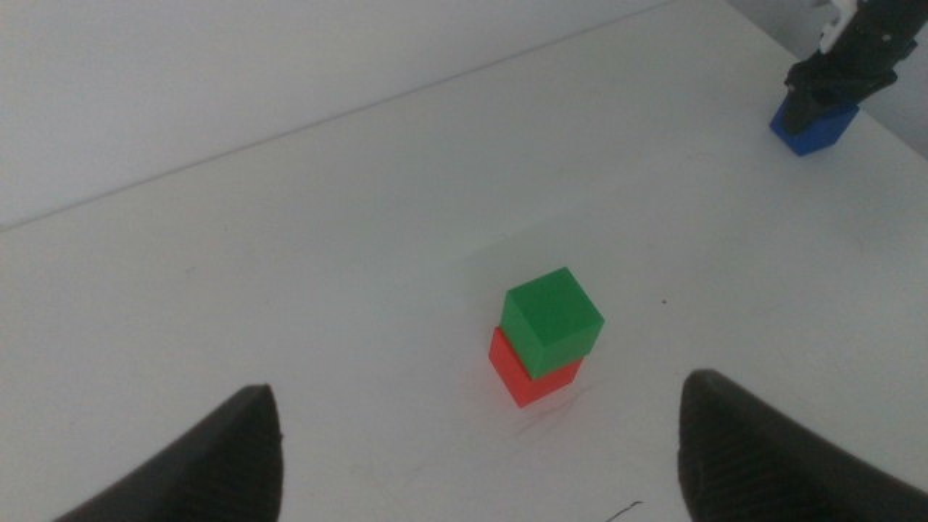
### Is the gripper to the left of the green cube seen at (x=553, y=321) in the image? (yes/no)
yes

### what's the forward distance to the green cube seen at (x=553, y=321) from the fingertips along the approach axis
No need to be exact. Spell it out.
twenty-nine centimetres

